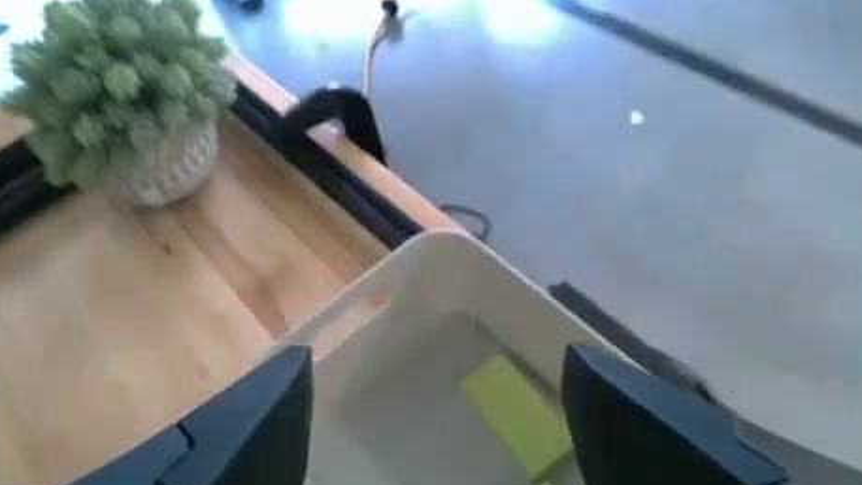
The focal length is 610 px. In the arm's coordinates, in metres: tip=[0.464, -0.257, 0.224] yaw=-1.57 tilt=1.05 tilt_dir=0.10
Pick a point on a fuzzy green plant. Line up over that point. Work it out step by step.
Fuzzy green plant: pixel (121, 74)
Spot straight below the gripper: below the image
Error right in the image ~ -0.191 m
Error up in the image ~ 0.265 m
Image right, in the arm's axes = (cos(yaw), sin(yaw)) = (cos(-1.57), sin(-1.57)) = (0.001, -1.000)
Image up, in the arm's axes = (-sin(yaw), cos(yaw)) = (1.000, 0.001)
Move = error right * image right + error up * image up = -0.191 * (0.001, -1.000) + 0.265 * (1.000, 0.001) = (0.265, 0.191) m
New position = tip + move = (0.464, -0.257) + (0.265, 0.191) = (0.729, -0.066) m
Distance to move = sqrt(0.265**2 + 0.191**2) = 0.327 m
Lined up to begin with (within 0.02 m)? 0.327 >= 0.02, so no
